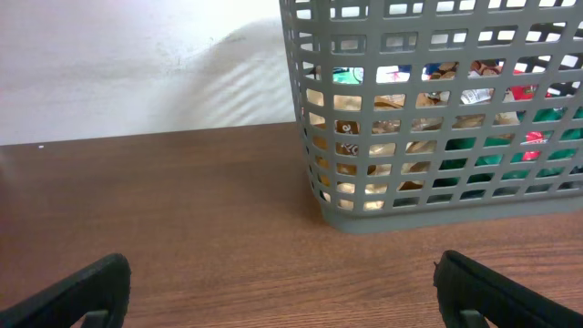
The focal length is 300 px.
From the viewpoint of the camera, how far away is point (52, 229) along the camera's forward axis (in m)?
0.373

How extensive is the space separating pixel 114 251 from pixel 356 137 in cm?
29.8

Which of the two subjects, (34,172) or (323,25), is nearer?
(323,25)

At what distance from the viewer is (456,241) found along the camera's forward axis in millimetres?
323

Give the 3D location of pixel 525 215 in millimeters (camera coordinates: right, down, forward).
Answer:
(278, 61, 351)

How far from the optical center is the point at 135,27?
0.511 metres

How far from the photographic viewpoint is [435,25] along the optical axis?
0.640 ft

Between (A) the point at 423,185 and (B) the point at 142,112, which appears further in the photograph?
(B) the point at 142,112

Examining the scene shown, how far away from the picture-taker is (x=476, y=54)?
0.208 m

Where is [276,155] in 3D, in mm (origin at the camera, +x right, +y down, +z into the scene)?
(-29, -16, 506)

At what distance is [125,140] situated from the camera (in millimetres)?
588

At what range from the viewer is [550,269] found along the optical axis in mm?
288

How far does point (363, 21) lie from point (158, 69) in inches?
18.65

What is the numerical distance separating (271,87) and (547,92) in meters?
0.436

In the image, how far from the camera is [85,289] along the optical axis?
71 mm

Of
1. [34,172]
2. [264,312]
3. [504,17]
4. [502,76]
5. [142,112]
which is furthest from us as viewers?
[142,112]

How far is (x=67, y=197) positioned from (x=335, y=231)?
0.392 m

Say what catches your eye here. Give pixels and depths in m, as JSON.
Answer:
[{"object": "white wall", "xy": [137, 74], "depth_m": 0.552}]
